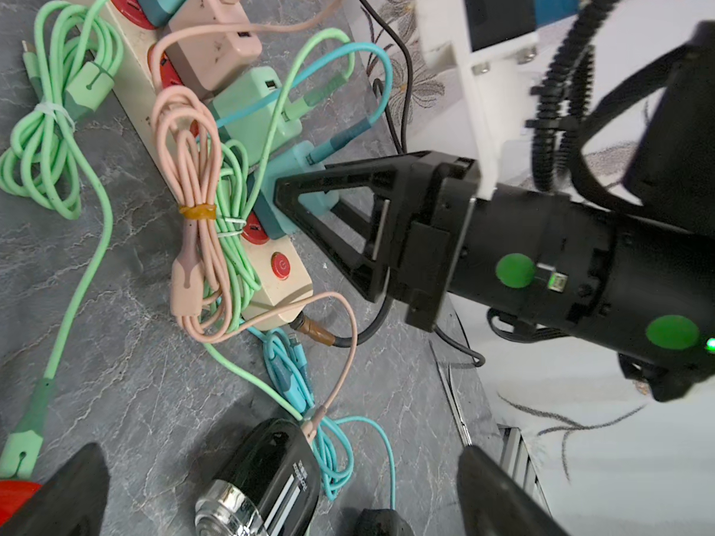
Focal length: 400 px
The black shaver near <259, 506> has a depth from the camera of 7in.
The Euclidean distance from point <458, 408> to the black shaver near <259, 506> measures 14in.
Between point <90, 35> and point <389, 500>, the one that lies farther from the camera is point <389, 500>.
Along the camera's viewing axis, point <176, 372> is 8in out.
The distance from the camera to point <1, 513> is 4in.
